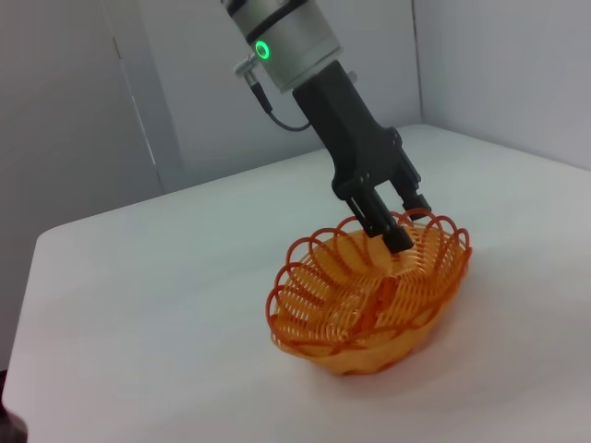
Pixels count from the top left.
Give the 3D distance separating the surface at (x=119, y=155) and the surface at (x=41, y=42). (Unit: cm) Just the number.

21.6

Which is the more faraway one, the surface at (x=54, y=69) or the surface at (x=110, y=393)?

surface at (x=54, y=69)

I want to know how far the surface at (x=522, y=147) is from the surface at (x=278, y=221). (Unit: cm) Just the number.

32.7

In this image, which is closer: the surface at (x=522, y=147) or the surface at (x=379, y=379)?

surface at (x=379, y=379)

